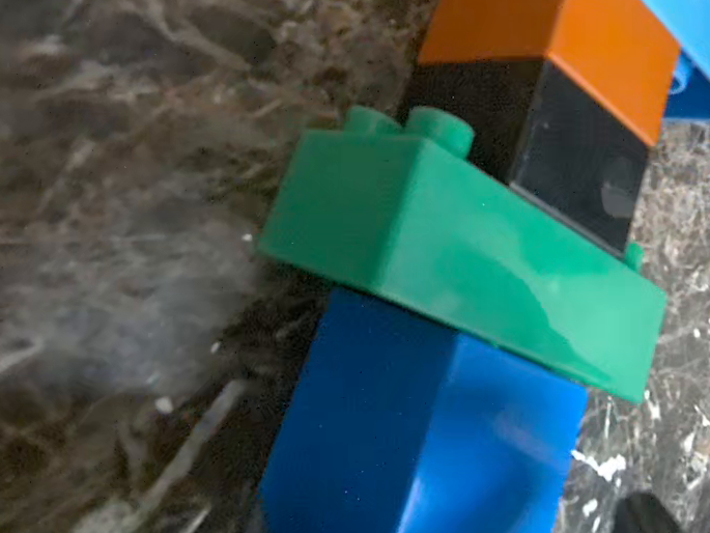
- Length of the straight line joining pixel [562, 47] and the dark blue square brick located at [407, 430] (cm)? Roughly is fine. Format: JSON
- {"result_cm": 5}
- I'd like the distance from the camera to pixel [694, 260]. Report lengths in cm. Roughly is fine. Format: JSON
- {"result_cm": 19}
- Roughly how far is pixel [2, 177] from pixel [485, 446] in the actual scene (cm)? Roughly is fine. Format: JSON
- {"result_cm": 7}
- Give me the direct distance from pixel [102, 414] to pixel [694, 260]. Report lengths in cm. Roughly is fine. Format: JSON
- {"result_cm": 15}
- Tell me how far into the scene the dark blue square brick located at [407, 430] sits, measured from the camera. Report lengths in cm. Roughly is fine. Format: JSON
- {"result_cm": 10}
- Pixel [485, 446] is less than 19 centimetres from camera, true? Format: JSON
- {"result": true}
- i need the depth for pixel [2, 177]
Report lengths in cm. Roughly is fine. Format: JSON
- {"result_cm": 9}
